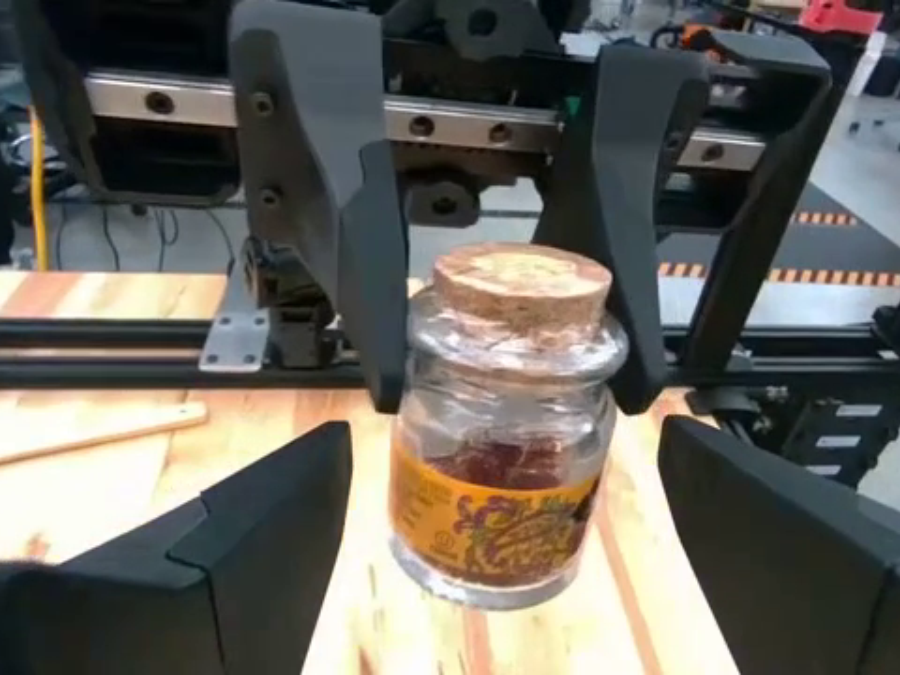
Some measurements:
sideways offset of the jar at (503, 460) from fingertips (mm; positive means right) = -2
